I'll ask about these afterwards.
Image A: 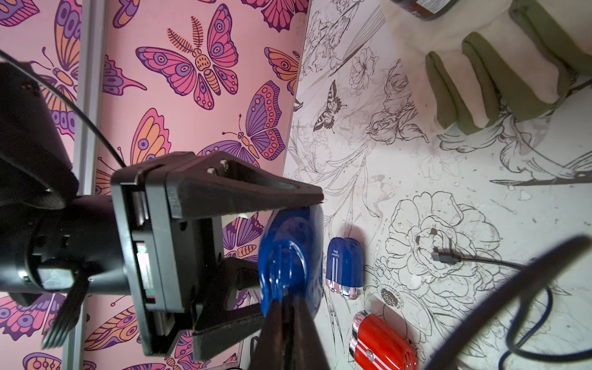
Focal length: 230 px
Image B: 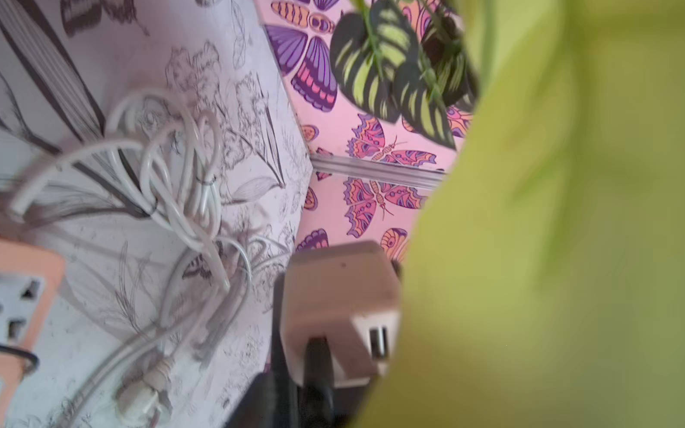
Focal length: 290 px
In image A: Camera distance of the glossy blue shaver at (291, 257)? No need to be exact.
~103 millimeters
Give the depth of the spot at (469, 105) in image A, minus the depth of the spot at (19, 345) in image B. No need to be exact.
69 millimeters
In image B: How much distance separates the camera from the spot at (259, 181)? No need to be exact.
~466 millimeters
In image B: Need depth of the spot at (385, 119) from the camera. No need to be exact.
~179 millimeters
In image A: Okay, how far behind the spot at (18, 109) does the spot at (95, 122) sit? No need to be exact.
~309 millimeters
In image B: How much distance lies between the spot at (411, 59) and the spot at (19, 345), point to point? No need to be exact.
~257 millimeters
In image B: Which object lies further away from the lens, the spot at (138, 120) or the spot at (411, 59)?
the spot at (138, 120)
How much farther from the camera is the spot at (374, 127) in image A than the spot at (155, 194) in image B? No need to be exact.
74 millimeters
